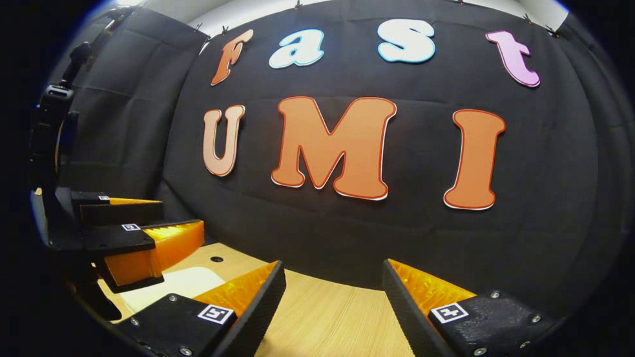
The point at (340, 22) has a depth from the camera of 544mm.
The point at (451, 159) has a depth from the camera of 439mm.
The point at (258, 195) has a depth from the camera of 692mm.
